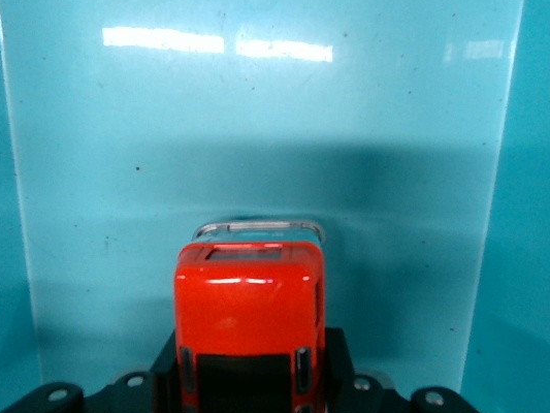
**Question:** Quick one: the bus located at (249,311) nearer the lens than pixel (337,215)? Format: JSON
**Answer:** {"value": true}

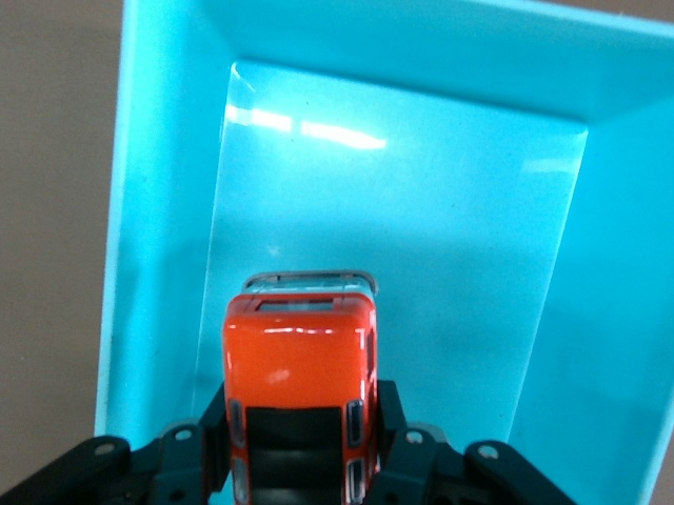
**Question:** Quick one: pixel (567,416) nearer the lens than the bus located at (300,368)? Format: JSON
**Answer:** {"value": false}

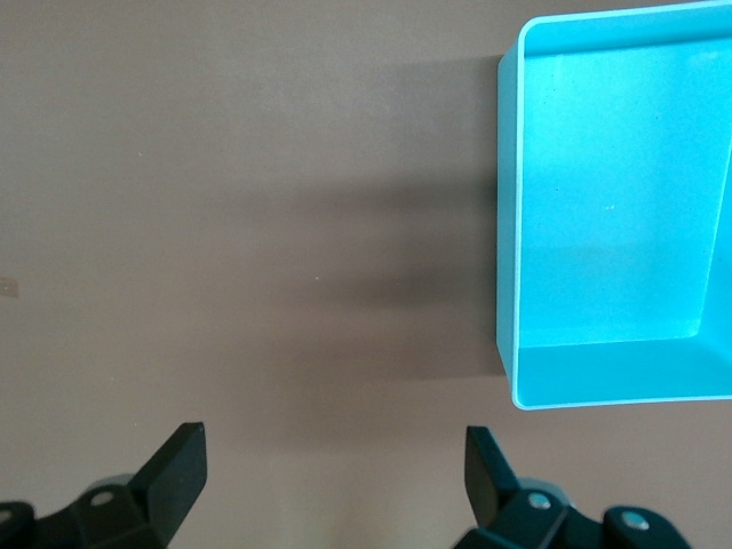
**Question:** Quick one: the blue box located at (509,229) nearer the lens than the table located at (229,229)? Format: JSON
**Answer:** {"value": true}

